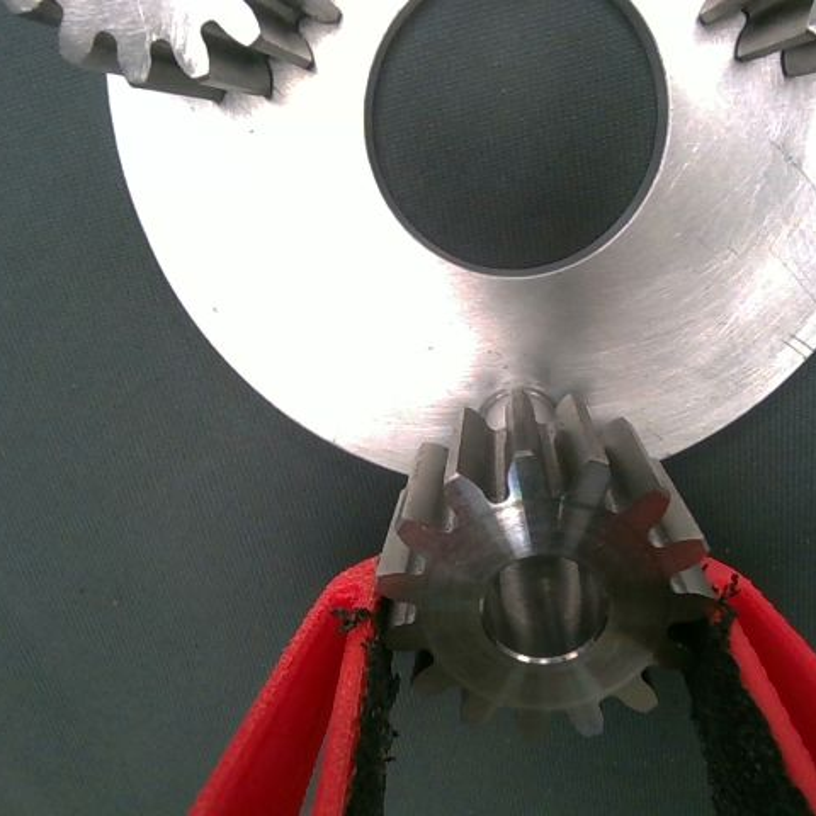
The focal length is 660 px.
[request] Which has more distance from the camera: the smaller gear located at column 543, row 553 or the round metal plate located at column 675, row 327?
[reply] the round metal plate
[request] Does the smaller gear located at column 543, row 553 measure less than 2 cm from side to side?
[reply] no
